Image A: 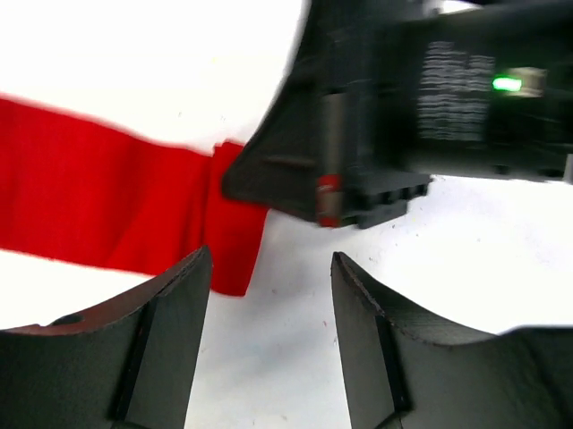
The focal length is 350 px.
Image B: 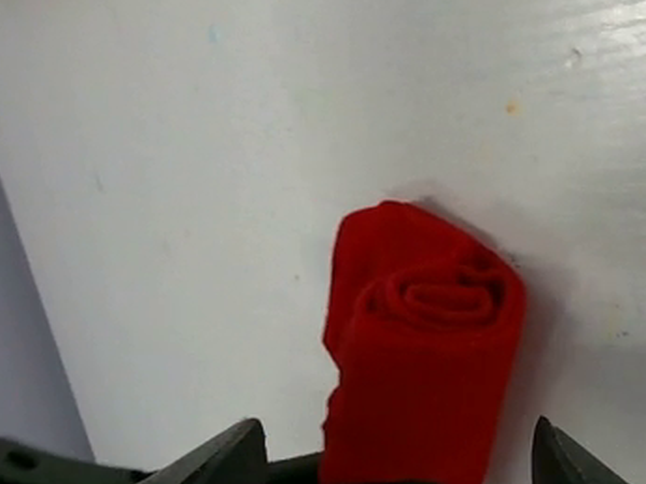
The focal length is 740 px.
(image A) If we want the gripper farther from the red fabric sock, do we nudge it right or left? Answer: Right.
